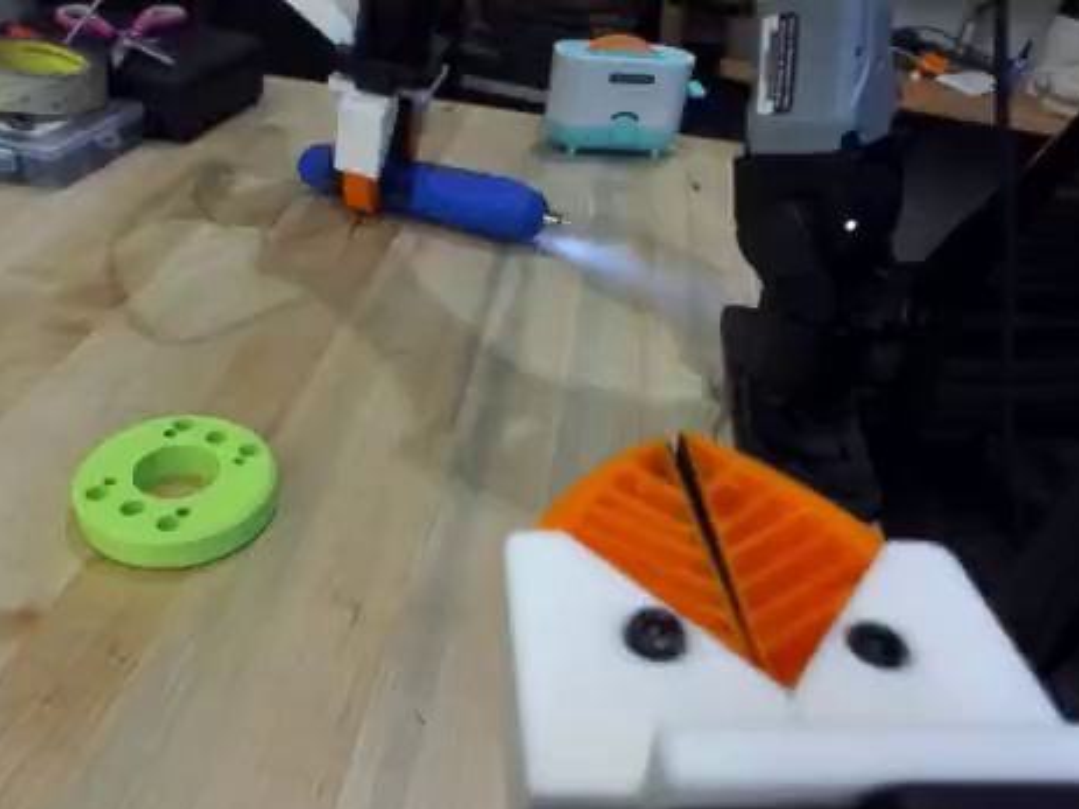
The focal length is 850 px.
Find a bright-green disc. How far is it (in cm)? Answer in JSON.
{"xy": [175, 481], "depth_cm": 40.3}
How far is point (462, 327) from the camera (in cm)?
54.5
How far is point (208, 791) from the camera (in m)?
0.286
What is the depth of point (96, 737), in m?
0.298
